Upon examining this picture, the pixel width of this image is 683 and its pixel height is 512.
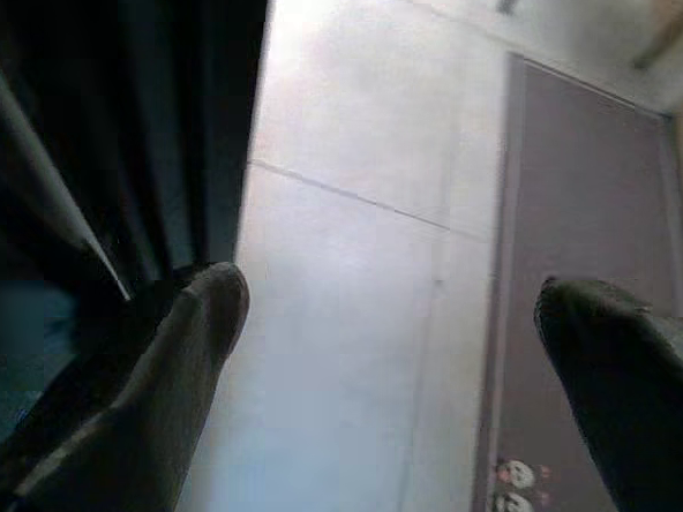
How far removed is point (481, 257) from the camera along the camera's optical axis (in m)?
0.87

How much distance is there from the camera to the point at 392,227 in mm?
846

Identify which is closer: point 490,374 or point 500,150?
point 490,374

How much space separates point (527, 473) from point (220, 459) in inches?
18.97

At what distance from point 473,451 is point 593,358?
73.8 cm

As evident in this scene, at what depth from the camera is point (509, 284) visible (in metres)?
0.87

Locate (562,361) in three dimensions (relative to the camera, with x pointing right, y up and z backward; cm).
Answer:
(4.3, -2.1, -9.1)

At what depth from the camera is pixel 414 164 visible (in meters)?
0.90

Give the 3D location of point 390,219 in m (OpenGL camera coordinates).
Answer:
(0.089, 0.066, -0.850)

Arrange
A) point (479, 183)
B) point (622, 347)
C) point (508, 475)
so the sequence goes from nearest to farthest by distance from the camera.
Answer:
point (622, 347) < point (508, 475) < point (479, 183)

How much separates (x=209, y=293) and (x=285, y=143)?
797 mm

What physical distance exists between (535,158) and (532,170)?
31mm

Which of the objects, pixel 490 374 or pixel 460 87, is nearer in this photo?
pixel 490 374

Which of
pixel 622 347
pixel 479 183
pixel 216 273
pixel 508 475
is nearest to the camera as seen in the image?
pixel 622 347

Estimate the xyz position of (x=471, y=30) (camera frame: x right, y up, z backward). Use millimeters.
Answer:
(291, 506, -1046)

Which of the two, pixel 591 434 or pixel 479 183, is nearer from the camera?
pixel 591 434

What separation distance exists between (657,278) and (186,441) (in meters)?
1.08

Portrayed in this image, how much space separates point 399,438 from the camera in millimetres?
717

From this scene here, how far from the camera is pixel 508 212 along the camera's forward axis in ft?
3.00

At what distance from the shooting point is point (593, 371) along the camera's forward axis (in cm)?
8.0

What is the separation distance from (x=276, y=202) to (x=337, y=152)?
15.6cm

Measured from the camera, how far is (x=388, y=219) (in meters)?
0.85

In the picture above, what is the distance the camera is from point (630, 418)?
0.07 meters
